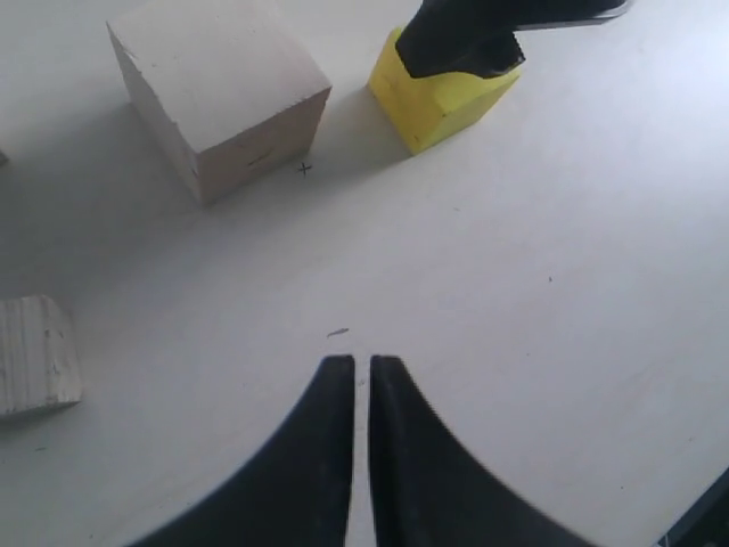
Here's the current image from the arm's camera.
Which is nearer in depth, the spot at pixel [653, 342] or the spot at pixel [494, 520]? Answer in a sentence.
Between the spot at pixel [653, 342] and the spot at pixel [494, 520], the one closer to the camera is the spot at pixel [494, 520].
In three-dimensional space, how far apart are the spot at pixel [494, 520] and the spot at pixel [598, 332]? Answer in a sentence.
In the real scene, the spot at pixel [494, 520] and the spot at pixel [598, 332] are separated by 0.348m, point to point.
Tell me the distance between the camera and the spot at pixel [598, 332]. Answer in a sentence.
From the viewpoint of this photo, the spot at pixel [598, 332] is 0.379m away.
The spot at pixel [65, 87] is how far from the spot at pixel [400, 313]? Answer in a sentence.
The spot at pixel [65, 87] lies at a distance from the spot at pixel [400, 313] of about 0.242m.
I'm checking: the spot at pixel [400, 313] further than 0.72m from the camera?
no
Calculate the distance from the spot at pixel [653, 342] to the spot at pixel [334, 339]. Answer in a sentence.
The spot at pixel [653, 342] and the spot at pixel [334, 339] are 0.222m apart.
At what distance from the camera does the spot at pixel [24, 89] appear? Answer in a sentence.
The spot at pixel [24, 89] lies at roughly 0.329m from the camera.
Please report the distance between the lens and the spot at pixel [334, 339]. Answer in a sentence.
The spot at pixel [334, 339] is at a depth of 0.336m.
